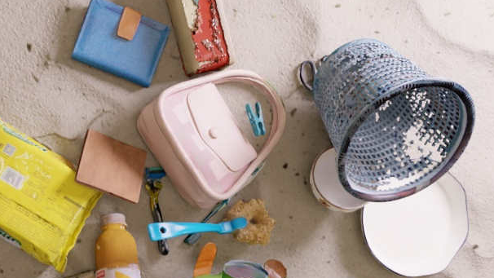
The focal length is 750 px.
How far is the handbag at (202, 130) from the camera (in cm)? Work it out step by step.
Opposite edges: (161, 167), (273, 88)
Real span across the view ≈ 22.0 cm
Span in the image = sqrt((273 - 161)^2 + (167 - 88)^2) = 137 px
Distance from the camera = focal length * real span / span in the image = 750 * 22.0 / 137 = 120.4 cm
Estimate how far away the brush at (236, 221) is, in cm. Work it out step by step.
Opposite edges: (149, 224), (273, 228)
Real span across the view ≈ 19.2 cm
Span in the image = sqrt((273 - 149)^2 + (228 - 224)^2) = 124 px
Distance from the camera = focal length * real span / span in the image = 750 * 19.2 / 124 = 116.1 cm
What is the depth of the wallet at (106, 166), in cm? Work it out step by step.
Opposite edges: (81, 154), (143, 177)
Real span across the view ≈ 10.2 cm
Span in the image = sqrt((143 - 81)^2 + (177 - 154)^2) = 66 px
Distance from the camera = focal length * real span / span in the image = 750 * 10.2 / 66 = 115.9 cm
